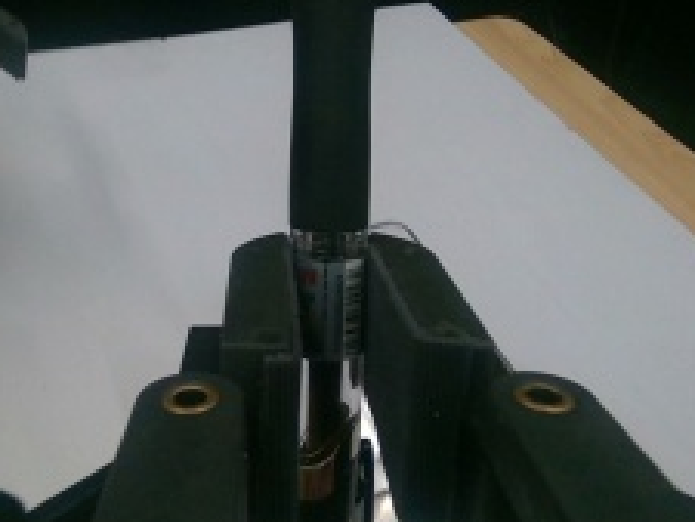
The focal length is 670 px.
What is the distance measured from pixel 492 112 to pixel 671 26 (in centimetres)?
119.8

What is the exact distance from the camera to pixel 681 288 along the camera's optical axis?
15.86 inches

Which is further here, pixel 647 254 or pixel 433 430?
pixel 647 254

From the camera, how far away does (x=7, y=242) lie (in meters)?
0.344

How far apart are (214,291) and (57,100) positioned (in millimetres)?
204

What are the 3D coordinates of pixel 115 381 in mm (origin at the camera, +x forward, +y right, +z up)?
(299, -107, -56)

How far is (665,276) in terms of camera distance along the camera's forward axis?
0.409 meters

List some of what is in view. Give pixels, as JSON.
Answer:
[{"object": "pen", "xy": [332, 63]}]

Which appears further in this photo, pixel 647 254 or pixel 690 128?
pixel 690 128

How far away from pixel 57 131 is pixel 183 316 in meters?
0.177

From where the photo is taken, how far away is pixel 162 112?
44.5 cm

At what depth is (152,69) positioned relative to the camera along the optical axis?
48.0 cm

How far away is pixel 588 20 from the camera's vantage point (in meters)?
1.494

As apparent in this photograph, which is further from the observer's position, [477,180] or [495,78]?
[495,78]

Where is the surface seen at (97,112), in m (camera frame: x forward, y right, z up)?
(0.436, -0.170, 0.101)

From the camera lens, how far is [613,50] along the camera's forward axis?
1.559 m

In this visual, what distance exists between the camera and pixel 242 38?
529 millimetres
